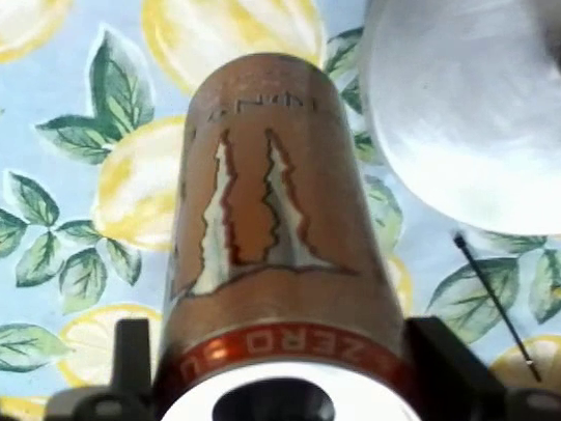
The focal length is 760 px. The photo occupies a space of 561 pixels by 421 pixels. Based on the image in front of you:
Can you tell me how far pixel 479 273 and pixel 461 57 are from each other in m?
0.12

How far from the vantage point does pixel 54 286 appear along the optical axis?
0.38 meters

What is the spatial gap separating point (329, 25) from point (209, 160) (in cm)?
14.9

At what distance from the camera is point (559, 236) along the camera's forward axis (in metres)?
0.38

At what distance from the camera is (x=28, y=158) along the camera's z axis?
34.9 centimetres

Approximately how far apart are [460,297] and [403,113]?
4.39 inches

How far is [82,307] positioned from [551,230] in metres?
0.22

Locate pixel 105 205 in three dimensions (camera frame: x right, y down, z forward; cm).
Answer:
(-8.5, -0.3, 36.2)

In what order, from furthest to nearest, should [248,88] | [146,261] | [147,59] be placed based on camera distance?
[146,261] → [147,59] → [248,88]

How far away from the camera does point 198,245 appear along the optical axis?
0.559 ft

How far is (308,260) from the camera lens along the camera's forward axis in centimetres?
15.7

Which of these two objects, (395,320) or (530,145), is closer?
(395,320)

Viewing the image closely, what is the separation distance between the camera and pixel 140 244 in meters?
0.37

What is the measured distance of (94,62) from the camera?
0.33 m

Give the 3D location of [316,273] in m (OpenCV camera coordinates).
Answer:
(0.007, 0.013, 0.154)

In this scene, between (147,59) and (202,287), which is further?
(147,59)

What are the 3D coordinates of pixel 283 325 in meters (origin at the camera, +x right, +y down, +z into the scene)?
(0.000, 0.021, 0.141)

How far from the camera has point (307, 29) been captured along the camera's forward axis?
33.2 centimetres

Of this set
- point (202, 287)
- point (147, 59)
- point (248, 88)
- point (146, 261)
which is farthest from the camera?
point (146, 261)

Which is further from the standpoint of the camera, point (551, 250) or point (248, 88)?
point (551, 250)

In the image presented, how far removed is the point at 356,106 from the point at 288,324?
0.22 metres

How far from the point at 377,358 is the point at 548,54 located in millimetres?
211

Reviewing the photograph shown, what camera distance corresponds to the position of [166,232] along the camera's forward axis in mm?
370
